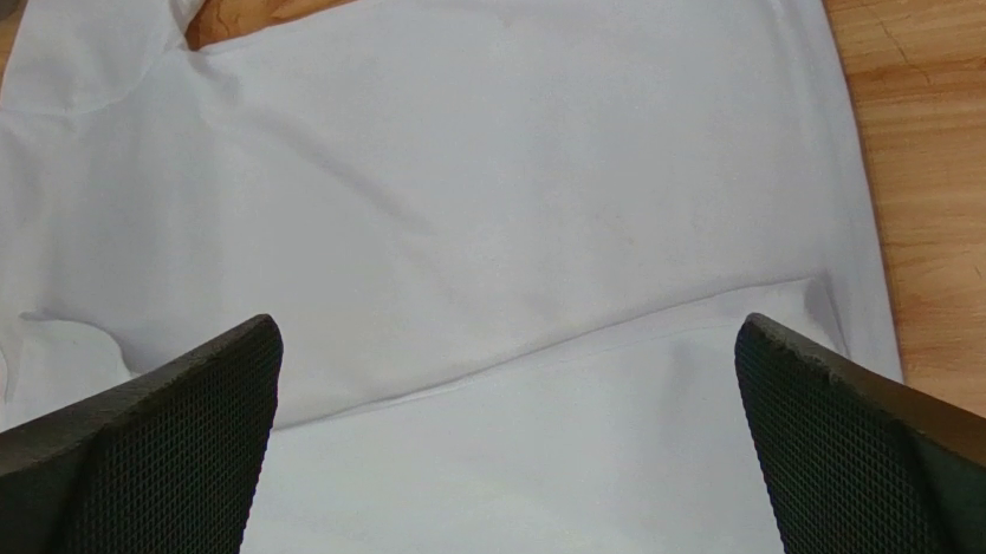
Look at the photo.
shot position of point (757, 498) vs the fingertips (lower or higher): lower
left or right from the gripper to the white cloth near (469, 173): left
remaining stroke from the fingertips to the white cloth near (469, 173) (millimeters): 180
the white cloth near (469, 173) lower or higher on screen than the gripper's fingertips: higher
